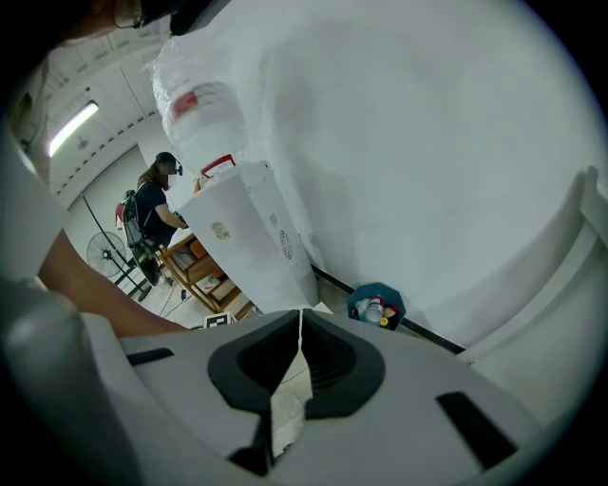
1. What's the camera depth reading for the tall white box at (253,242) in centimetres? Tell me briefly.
Around 44.0 centimeters.
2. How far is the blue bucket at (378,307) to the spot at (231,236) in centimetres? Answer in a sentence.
They're about 59.9 centimeters apart.
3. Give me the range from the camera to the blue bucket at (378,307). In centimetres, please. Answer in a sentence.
It's roughly 50.7 centimeters from the lens.
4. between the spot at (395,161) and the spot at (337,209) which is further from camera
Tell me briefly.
The spot at (337,209).
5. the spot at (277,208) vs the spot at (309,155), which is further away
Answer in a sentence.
The spot at (277,208) is farther.
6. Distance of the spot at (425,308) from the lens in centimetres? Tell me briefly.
Estimated at 43.0 centimeters.
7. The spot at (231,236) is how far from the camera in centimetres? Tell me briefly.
42.2 centimeters or so.
